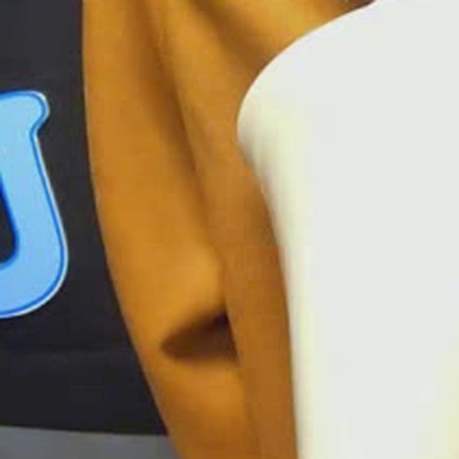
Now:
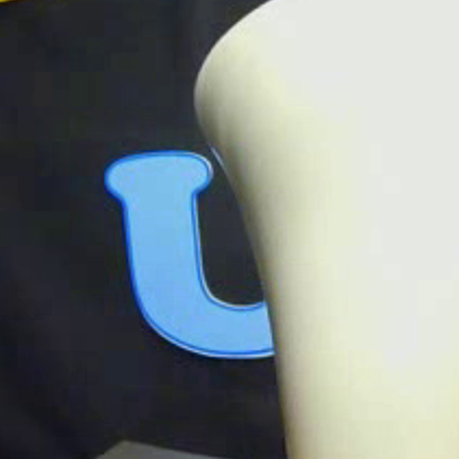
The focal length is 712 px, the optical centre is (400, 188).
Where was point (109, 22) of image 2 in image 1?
out of view
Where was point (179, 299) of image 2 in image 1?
out of view
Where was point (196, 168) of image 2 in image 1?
out of view
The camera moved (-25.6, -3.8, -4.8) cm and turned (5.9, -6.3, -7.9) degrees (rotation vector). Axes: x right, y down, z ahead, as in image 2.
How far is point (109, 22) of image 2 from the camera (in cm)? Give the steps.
In image 1: out of view, so can't triangulate
Depth by eye ≈ 92.6 cm
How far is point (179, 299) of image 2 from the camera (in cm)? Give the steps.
In image 1: out of view, so can't triangulate
Depth by eye ≈ 94.9 cm
